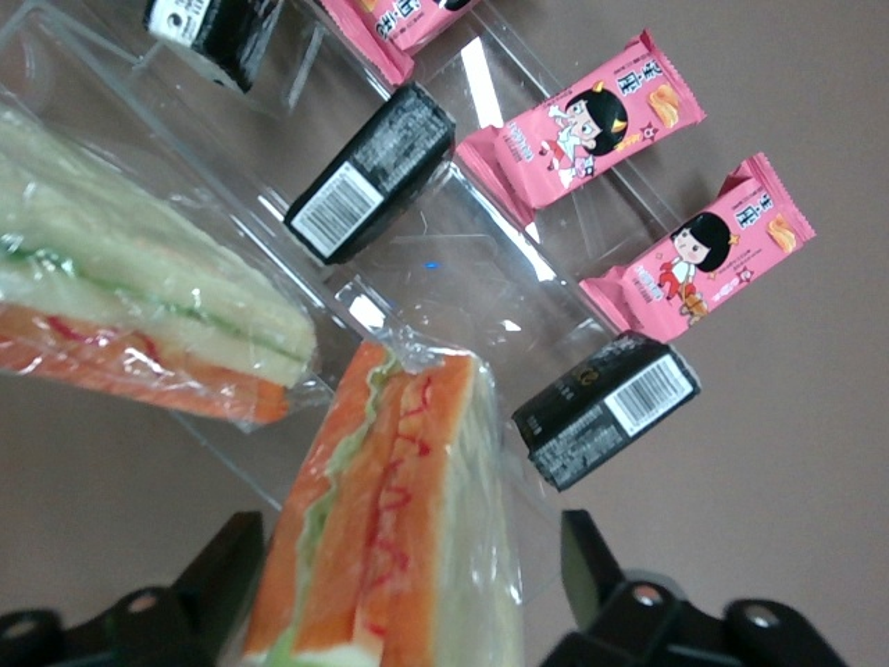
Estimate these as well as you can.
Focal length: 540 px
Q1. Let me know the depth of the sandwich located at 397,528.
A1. 5.0 in

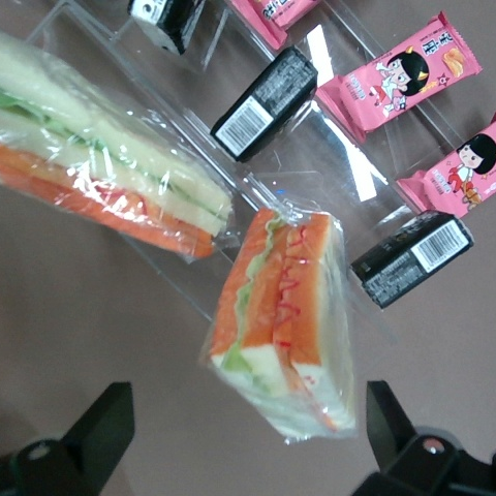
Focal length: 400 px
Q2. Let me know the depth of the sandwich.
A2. 6.1 in

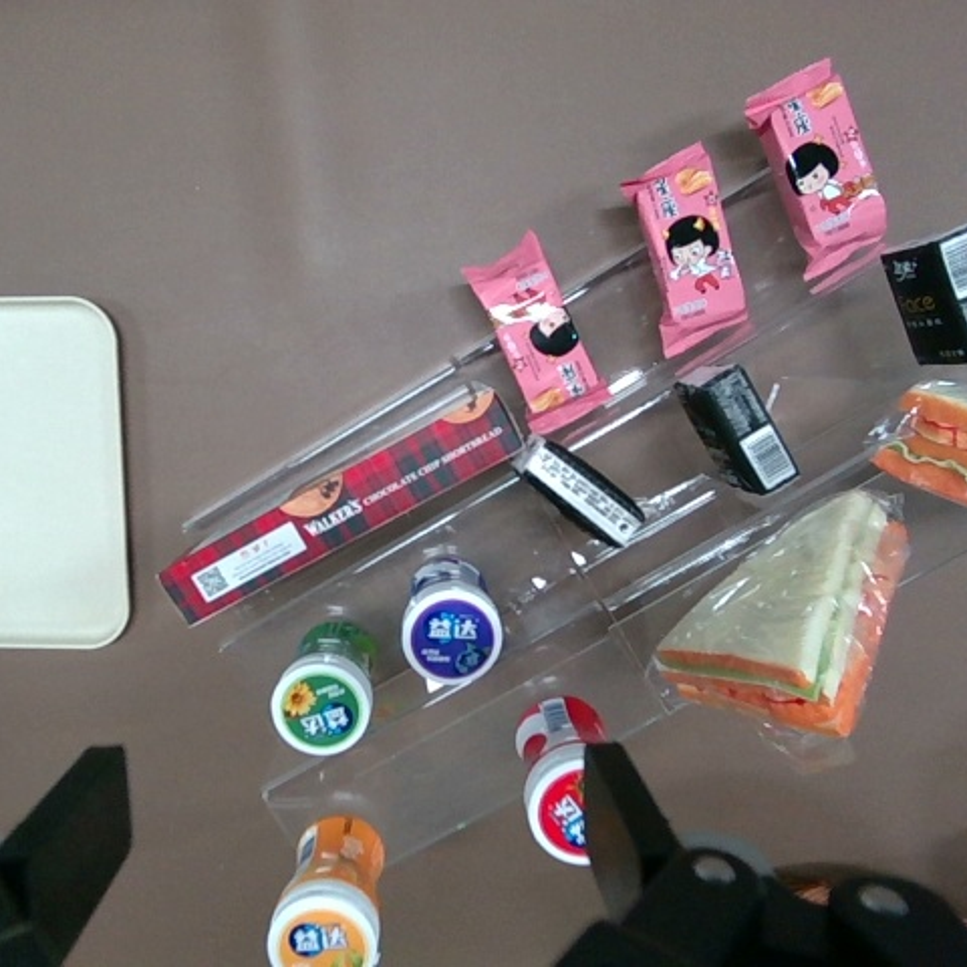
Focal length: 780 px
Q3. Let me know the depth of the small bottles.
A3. 16.8 in

